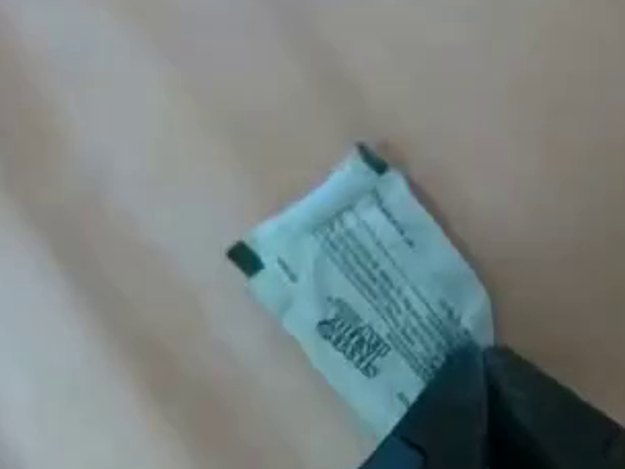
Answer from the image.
Please compute the straight-line distance between the point at x=286, y=173 and the sachet @ x=364, y=286. Report lengths in cm. ~2.4 cm
Can you see whether the point at x=566, y=97 or the point at x=286, y=173 is farther from the camera? The point at x=286, y=173
How far apart, point to point, are the point at x=469, y=235 and the point at x=566, y=97? Report lengths in cm. ~2.6 cm
Give me the range from the camera to the sachet @ x=364, y=286. Report lengths in cm. ~11.2 cm
Find how much deeper the point at x=144, y=212 is than the point at x=469, y=235 in this image. Report lengths in cm. ~2.7 cm
Need depth of the point at x=348, y=97 from the camera. Report lengths in cm. ~11.1 cm
how far away is the point at x=274, y=291 from the camera in this shot
Report lengths in cm. ~11.8 cm
